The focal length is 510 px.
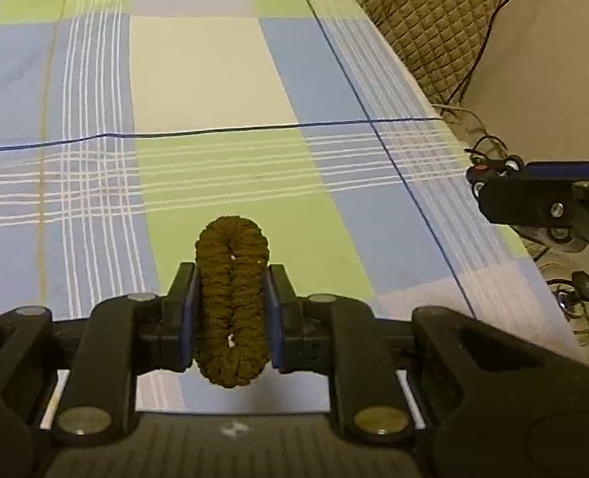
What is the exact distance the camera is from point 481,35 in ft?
3.151

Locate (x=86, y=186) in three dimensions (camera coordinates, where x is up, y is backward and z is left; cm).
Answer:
(3.6, -35.2, 15.4)

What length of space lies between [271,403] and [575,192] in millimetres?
217

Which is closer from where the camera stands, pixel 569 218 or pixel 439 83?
pixel 569 218

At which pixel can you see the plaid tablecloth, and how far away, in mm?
(207,75), 455 mm

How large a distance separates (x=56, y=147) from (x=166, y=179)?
9.2 cm

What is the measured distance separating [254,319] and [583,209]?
116 millimetres

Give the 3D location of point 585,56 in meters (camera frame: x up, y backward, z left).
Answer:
(0.308, -0.786, -0.554)

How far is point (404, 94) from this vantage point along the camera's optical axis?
518 millimetres

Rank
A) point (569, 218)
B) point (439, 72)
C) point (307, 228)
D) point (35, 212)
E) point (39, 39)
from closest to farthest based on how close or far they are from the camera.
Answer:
1. point (569, 218)
2. point (35, 212)
3. point (307, 228)
4. point (39, 39)
5. point (439, 72)

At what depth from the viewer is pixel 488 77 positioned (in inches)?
40.27

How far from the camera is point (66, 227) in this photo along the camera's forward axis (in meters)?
0.329

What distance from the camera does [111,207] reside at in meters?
0.348

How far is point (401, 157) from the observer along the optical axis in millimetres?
461

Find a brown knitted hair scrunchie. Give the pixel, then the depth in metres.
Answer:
(231, 299), 0.150 metres

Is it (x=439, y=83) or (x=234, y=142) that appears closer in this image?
(x=234, y=142)

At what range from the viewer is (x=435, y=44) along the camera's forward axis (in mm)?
945

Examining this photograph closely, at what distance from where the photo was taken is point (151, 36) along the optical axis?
465 millimetres

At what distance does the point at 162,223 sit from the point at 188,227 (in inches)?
0.72
